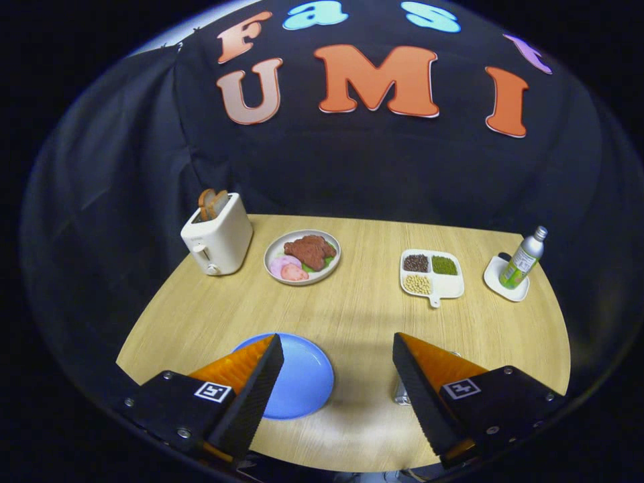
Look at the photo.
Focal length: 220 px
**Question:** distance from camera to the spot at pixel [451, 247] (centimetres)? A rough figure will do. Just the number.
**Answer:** 53

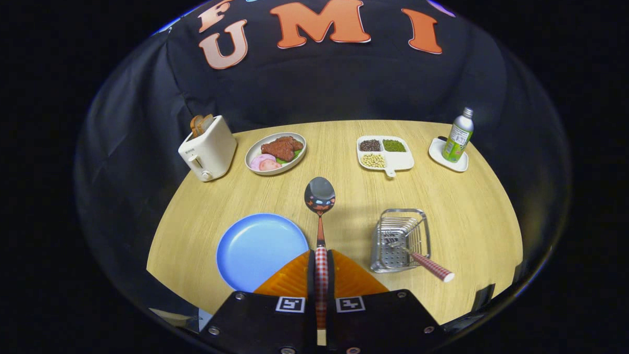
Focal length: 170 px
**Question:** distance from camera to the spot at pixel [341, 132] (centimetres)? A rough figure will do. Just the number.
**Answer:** 57

